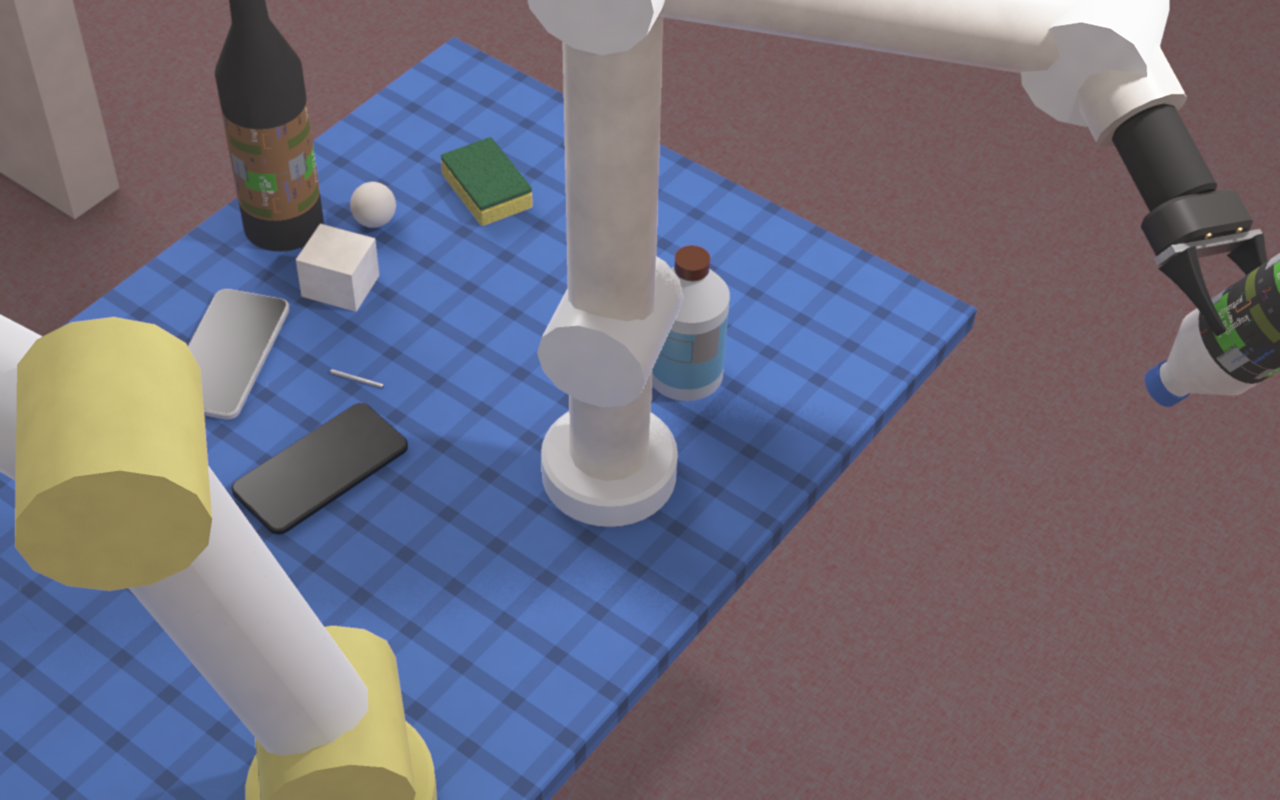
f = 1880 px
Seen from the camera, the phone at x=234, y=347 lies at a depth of 167 centimeters.
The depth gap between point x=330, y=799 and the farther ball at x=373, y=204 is 49 centimeters.
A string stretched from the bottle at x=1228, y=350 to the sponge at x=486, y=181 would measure 80 centimeters.
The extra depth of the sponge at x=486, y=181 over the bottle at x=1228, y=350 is 57 centimeters.
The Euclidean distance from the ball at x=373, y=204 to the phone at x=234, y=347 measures 20 centimeters.
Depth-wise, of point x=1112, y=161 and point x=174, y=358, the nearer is point x=174, y=358.
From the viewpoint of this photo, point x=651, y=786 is 226 centimeters away.
